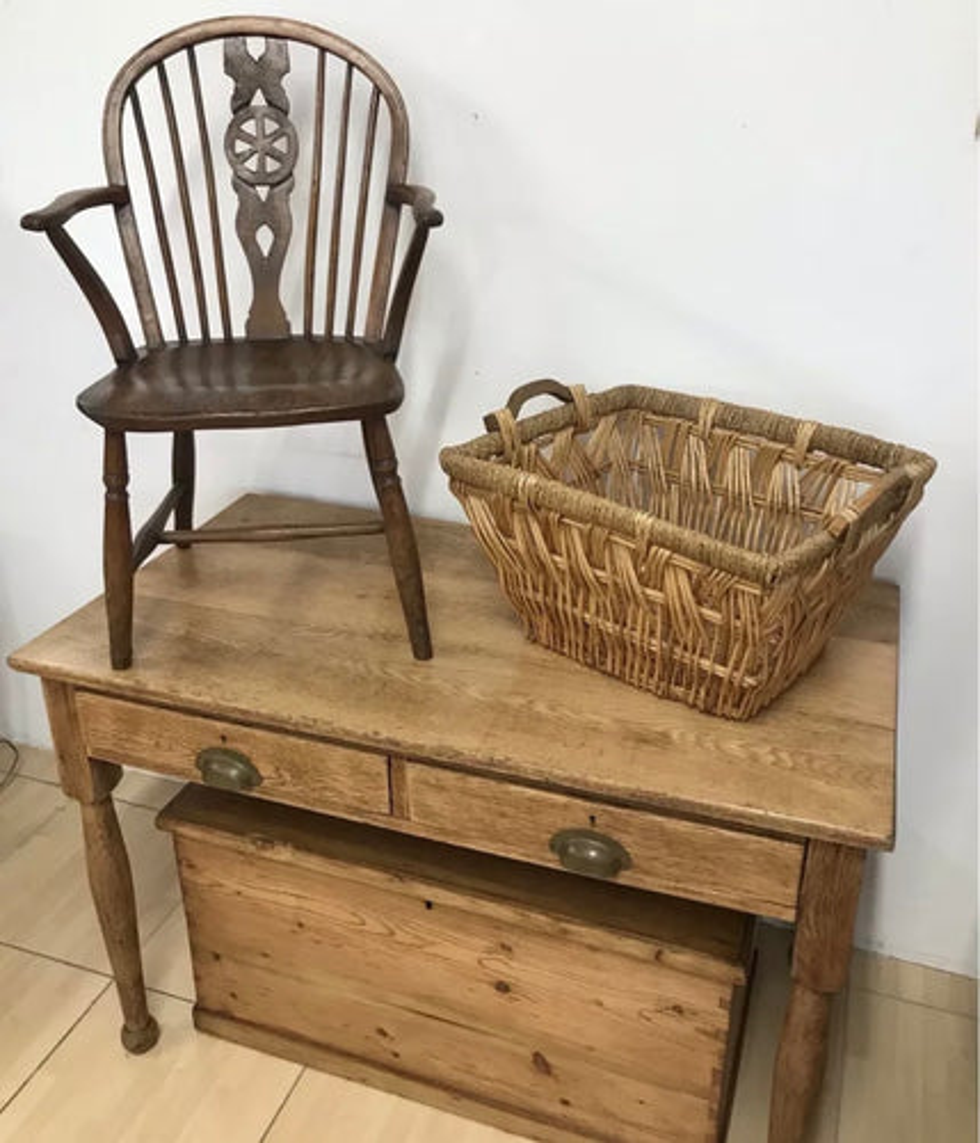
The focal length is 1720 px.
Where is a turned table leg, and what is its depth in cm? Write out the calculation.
Pixel: (103, 865)
Opposite edges: (62, 686), (149, 1048)
Size in pixels = sqrt((149 - 62)^2 + (1048 - 686)^2) = 372 px
Actual size ≈ 52.3 cm
Depth = focal length * actual size / size in pixels = 1720 * 52.3 / 372 = 241.8 cm
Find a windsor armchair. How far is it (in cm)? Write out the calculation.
Pixel: (261, 286)
Opposite edges: (124, 666), (261, 21)
Size in pixels = sqrt((261 - 124)^2 + (666 - 21)^2) = 659 px
Actual size ≈ 95.1 cm
Depth = focal length * actual size / size in pixels = 1720 * 95.1 / 659 = 248.2 cm
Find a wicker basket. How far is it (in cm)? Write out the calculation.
Pixel: (681, 533)
Opposite edges: (462, 501), (878, 556)
Size in pixels = sqrt((878 - 462)^2 + (556 - 501)^2) = 420 px
Actual size ≈ 52.9 cm
Depth = focal length * actual size / size in pixels = 1720 * 52.9 / 420 = 216.6 cm
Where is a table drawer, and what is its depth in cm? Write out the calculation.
Pixel: (631, 828)
Opposite edges: (407, 792), (796, 883)
Size in pixels = sqrt((796 - 407)^2 + (883 - 792)^2) = 400 px
Actual size ≈ 48.5 cm
Depth = focal length * actual size / size in pixels = 1720 * 48.5 / 400 = 208.6 cm
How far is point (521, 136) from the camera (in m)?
2.443
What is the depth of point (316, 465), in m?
2.786
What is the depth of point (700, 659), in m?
2.118
